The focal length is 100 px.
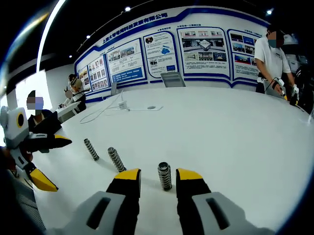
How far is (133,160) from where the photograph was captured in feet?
0.653

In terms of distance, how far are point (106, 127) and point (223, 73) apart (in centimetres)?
212.2

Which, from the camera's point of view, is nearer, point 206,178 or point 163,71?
point 206,178

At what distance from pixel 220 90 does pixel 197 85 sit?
4.357ft

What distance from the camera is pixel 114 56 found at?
2202 mm

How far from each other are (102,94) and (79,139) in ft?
10.889

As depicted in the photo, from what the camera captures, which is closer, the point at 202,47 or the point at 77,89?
the point at 202,47

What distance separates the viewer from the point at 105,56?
90.16 inches

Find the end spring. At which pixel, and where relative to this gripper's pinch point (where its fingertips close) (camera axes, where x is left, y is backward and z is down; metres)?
(164, 177), offset (-0.003, 0.010, 0.008)

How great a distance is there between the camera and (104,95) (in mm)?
3029

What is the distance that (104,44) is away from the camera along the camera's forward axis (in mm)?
2101

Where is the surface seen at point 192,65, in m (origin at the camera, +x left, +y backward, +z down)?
(-0.663, -1.736, -1.112)

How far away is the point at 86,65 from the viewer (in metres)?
2.679

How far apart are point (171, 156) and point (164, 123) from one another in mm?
147

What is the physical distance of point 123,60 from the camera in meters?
2.186

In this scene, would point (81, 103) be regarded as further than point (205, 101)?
Yes

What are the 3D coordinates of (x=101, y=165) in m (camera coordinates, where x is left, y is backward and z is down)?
(0.128, -0.188, 0.099)

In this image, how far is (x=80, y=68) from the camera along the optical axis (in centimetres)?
287.9
